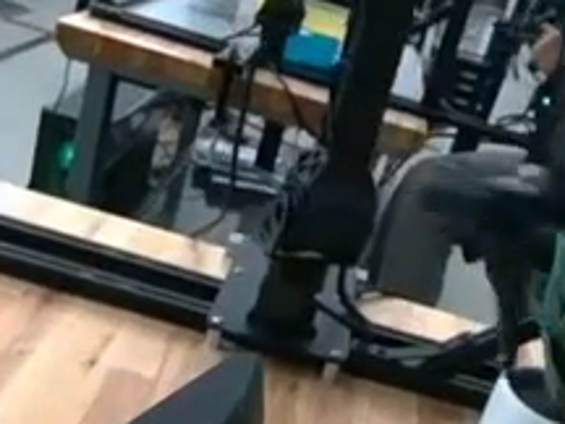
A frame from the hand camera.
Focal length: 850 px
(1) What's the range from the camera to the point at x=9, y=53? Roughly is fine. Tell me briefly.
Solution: Somewhere near 4.3 meters.
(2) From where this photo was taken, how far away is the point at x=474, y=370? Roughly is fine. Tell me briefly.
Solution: It's 0.7 meters away.
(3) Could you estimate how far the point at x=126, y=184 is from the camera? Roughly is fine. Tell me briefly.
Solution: The camera is 2.2 meters from the point at x=126, y=184.
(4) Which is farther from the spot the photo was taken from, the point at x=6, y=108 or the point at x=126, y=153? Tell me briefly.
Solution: The point at x=6, y=108 lies farther out.
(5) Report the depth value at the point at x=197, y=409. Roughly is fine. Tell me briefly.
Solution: Approximately 0.1 meters.
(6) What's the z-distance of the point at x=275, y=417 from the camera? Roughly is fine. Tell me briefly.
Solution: Roughly 0.7 meters from the viewpoint.
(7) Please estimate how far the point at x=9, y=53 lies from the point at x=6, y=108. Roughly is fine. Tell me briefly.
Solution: About 0.8 meters.
